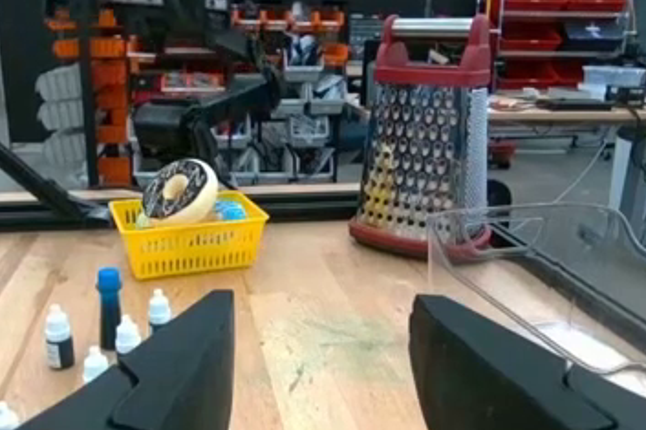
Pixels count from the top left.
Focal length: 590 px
gripper has to go left to reach the blue cap near x=107, y=275? (Y/N) Y.
From the fingertips, how far forward (along the gripper axis) is the blue cap near x=107, y=275? I need it in centimeters. ~31.4 cm.
